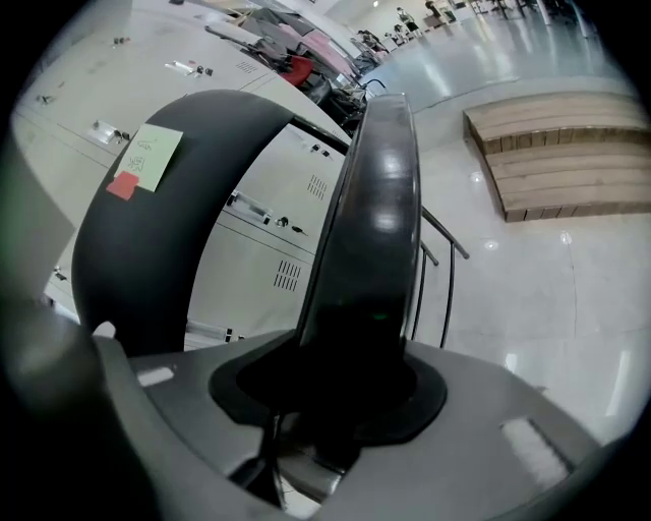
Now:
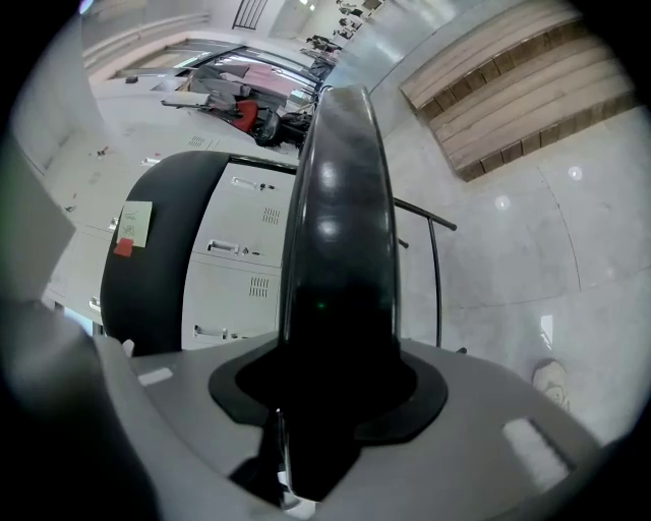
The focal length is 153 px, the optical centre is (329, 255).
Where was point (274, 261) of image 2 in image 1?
[310, 244]
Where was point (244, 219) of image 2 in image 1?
[287, 179]
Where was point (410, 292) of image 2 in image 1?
[430, 310]
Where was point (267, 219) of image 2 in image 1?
[312, 189]
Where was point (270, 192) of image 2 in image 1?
[321, 159]
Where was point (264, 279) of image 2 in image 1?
[296, 266]
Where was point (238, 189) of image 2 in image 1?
[286, 140]
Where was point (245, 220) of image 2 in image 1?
[288, 181]
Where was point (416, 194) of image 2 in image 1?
[454, 217]
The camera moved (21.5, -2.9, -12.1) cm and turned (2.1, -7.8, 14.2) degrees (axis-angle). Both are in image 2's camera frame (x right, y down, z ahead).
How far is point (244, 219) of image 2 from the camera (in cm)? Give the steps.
In image 1: (287, 179)
Lens distortion: too large to triangulate
Estimated depth ≈ 53.6 cm
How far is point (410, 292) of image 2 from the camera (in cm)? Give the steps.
In image 1: (430, 310)
Lens distortion: too large to triangulate
Estimated depth ≈ 64.6 cm
